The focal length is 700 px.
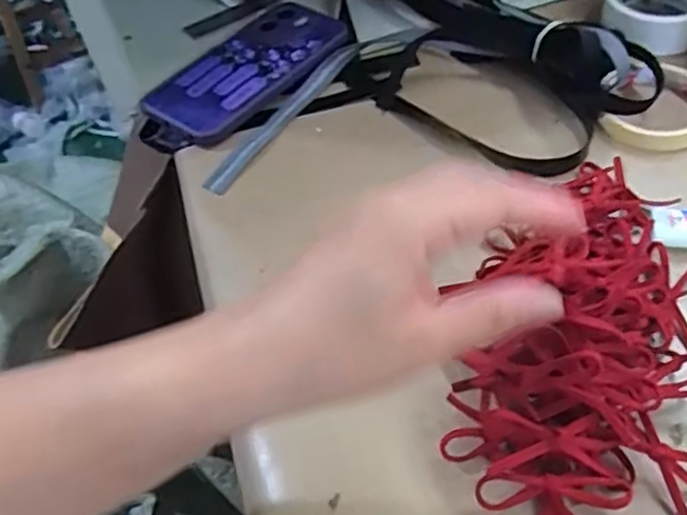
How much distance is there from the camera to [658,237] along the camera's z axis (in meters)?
0.407

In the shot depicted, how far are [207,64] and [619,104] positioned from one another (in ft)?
1.019

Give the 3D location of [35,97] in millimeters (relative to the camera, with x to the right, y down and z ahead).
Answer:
(-667, -355, 1643)

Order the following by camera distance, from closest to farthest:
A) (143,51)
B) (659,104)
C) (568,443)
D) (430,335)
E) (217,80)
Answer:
(430,335), (568,443), (659,104), (217,80), (143,51)

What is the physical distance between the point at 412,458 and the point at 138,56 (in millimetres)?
430

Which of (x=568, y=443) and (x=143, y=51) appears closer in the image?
(x=568, y=443)

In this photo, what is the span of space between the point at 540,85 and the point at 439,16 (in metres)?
0.114

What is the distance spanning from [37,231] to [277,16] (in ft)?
1.366

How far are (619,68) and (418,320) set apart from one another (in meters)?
0.336

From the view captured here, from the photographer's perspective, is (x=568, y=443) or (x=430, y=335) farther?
(x=568, y=443)

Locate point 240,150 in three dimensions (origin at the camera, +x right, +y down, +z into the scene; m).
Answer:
(-0.072, -0.078, 0.517)

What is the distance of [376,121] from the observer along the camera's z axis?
1.780 feet

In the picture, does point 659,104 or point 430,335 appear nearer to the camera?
point 430,335

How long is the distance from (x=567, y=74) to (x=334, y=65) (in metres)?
0.185

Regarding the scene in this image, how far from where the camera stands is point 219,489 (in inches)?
31.42

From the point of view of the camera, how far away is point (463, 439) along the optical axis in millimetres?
346

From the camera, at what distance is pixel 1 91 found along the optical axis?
1749mm

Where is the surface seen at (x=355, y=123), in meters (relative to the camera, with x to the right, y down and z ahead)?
(0.011, -0.104, 0.543)

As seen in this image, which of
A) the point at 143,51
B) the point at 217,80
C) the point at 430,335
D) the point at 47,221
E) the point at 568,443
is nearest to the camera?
the point at 430,335

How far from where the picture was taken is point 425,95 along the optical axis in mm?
546

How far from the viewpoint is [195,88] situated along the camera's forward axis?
21.10 inches

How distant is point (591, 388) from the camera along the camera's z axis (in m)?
0.331

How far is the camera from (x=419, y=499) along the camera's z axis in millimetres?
344
